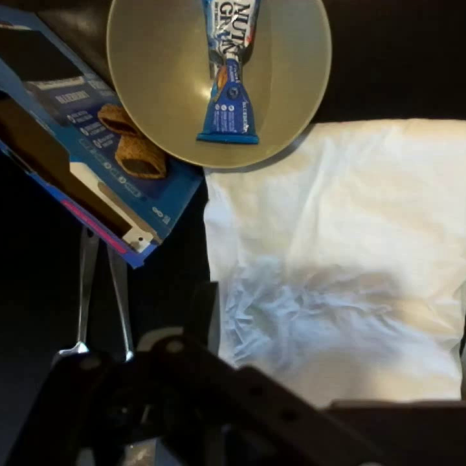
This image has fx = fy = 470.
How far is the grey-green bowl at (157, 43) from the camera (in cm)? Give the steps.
Physical size ~ 16.2 cm
Opposite edges: (114, 83), (326, 83)
Apparent size = 326 - 114 = 212 px
Depth = focal length * physical size / apparent size = 470 * 16.2 / 212 = 35.9 cm
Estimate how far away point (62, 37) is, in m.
0.40
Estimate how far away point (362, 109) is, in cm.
41.3
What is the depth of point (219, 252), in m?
0.44
